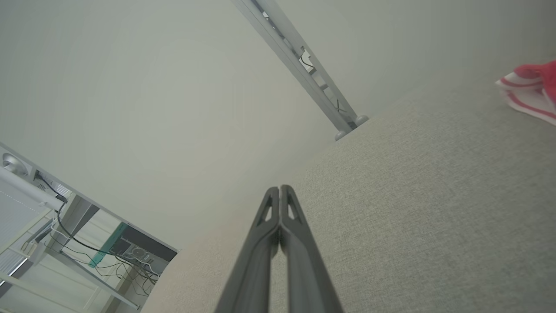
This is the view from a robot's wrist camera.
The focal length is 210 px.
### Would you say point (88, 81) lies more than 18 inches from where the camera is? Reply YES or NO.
YES

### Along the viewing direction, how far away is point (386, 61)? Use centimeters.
55 centimeters

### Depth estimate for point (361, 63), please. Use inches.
22 inches

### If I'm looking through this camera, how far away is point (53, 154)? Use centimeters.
75 centimeters

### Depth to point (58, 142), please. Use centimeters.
73 centimeters

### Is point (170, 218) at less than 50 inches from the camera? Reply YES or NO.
YES

